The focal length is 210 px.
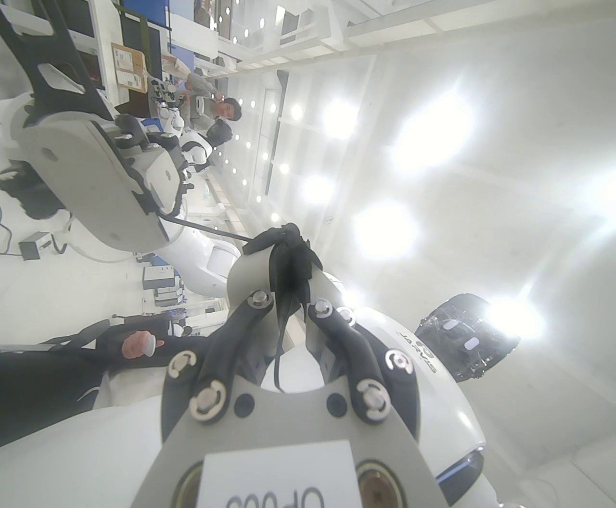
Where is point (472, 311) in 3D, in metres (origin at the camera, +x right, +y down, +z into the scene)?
(0.429, 0.145, 0.521)

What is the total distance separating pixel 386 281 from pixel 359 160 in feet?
8.117

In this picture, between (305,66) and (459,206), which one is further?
(305,66)

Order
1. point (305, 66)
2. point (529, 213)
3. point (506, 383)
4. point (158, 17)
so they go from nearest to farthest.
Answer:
point (529, 213) < point (506, 383) < point (158, 17) < point (305, 66)

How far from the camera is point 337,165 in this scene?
4678 mm

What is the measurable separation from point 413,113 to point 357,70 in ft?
4.967

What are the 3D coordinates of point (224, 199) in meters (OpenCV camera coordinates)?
(-2.400, -1.785, 7.207)

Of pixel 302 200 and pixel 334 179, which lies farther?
pixel 302 200

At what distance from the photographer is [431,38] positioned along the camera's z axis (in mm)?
3412

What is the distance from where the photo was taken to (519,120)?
2.762 metres

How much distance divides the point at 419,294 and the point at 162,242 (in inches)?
174.71

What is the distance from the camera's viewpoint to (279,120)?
5578mm

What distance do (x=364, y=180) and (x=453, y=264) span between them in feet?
7.189

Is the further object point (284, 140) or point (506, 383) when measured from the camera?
point (284, 140)

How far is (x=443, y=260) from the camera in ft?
11.525

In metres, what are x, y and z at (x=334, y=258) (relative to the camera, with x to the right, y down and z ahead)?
(0.902, 0.144, 5.013)

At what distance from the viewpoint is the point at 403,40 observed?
12.175ft

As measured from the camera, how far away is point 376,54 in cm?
396.2

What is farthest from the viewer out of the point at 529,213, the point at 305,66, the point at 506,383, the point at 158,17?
the point at 305,66

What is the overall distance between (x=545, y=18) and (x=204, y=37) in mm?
6136

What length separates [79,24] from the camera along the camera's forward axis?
4.880ft

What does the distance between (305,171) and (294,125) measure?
119.0 cm

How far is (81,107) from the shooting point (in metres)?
0.162
